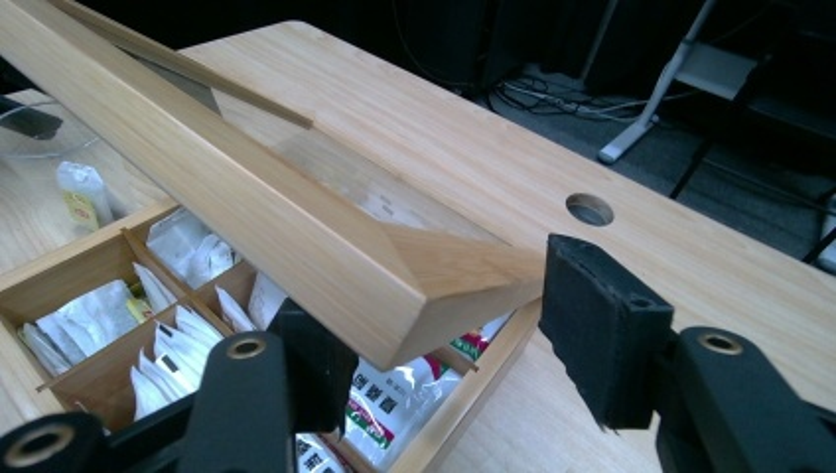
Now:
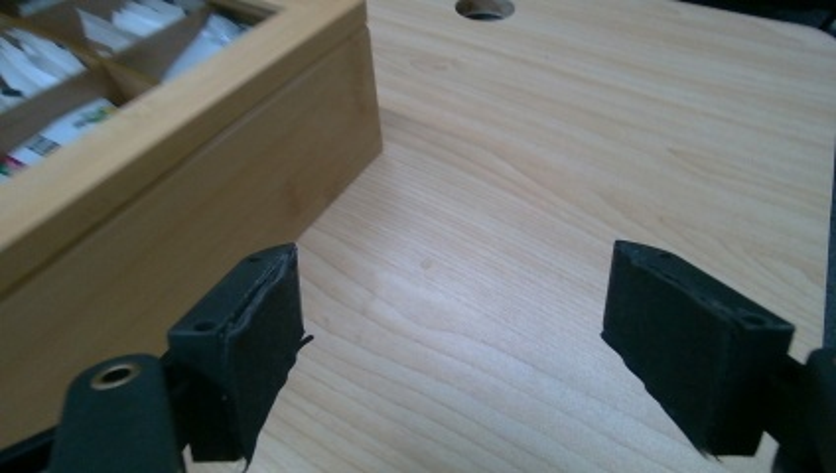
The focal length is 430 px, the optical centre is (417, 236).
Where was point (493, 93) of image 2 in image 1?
hidden
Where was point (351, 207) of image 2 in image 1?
[505, 405]
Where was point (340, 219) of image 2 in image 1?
[497, 416]
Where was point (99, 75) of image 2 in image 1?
hidden
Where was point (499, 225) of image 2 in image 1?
[622, 445]
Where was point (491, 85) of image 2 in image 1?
hidden
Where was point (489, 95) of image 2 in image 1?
hidden
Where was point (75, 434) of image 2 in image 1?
on the gripper
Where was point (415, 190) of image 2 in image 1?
[553, 396]
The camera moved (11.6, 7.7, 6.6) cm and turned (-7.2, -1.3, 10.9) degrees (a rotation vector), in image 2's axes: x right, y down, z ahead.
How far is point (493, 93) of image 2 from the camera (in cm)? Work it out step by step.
Match in image 1: hidden, so can't triangulate
Depth by eye ≈ 28.3 cm
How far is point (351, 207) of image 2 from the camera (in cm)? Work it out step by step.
Match in image 1: (505, 405)
Lens distortion: small
Corrected for the turn = (505, 405) rotated by (7.2, 1.3, -10.9) degrees = (536, 327)
Shift in x = 536 − 351 = 185 px
Pixels from centre = 536 − 417 = 119 px
Depth = (focal length × move right − pixels from centre × move ahead) / shift = (430 × 11.6 − 119 × 6.6) / 185 = (4988 − 785.4) / 185 = 4202.6 / 185 = 22.7 cm
